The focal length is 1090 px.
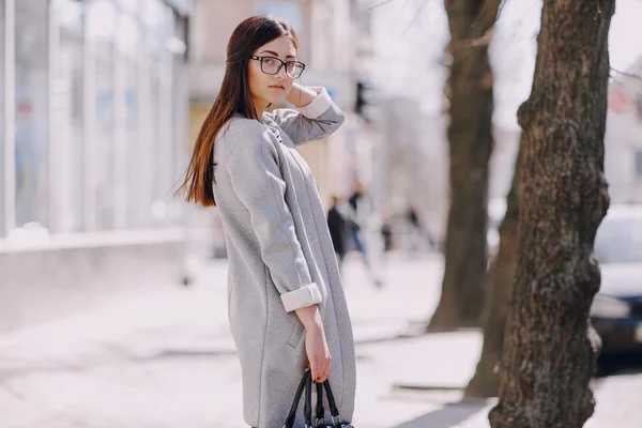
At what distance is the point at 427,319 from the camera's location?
1380 centimetres

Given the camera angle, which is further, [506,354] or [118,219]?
[118,219]

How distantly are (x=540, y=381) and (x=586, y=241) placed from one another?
2.22ft

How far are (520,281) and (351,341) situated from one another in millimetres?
2006

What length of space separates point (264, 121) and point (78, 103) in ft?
36.0

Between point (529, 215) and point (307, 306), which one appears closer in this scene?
point (307, 306)

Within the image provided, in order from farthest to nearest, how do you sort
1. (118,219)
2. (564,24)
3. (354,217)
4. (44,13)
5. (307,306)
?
(354,217)
(118,219)
(44,13)
(564,24)
(307,306)

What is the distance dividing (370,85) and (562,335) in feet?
32.2

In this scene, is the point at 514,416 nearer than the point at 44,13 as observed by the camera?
Yes

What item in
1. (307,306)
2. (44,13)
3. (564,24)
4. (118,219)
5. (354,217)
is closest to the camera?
(307,306)

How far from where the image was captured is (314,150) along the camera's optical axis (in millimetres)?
35875

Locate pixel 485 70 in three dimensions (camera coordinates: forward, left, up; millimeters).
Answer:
(11977, -1809, 1585)

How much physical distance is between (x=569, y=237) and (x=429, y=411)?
8.53 feet

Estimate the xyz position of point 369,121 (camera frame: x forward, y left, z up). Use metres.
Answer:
(14.40, -0.64, 1.23)

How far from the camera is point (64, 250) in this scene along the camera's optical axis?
12.2 metres

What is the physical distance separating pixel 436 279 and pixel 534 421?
1786cm

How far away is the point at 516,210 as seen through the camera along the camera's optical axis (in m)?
8.02

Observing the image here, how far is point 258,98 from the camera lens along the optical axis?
3.25m

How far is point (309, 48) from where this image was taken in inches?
1409

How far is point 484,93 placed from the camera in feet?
40.3

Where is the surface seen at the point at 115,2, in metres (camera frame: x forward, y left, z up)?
(14.92, 2.83, 2.90)

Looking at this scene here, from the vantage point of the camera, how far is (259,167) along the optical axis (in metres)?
3.03

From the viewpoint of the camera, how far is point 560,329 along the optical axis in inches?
194
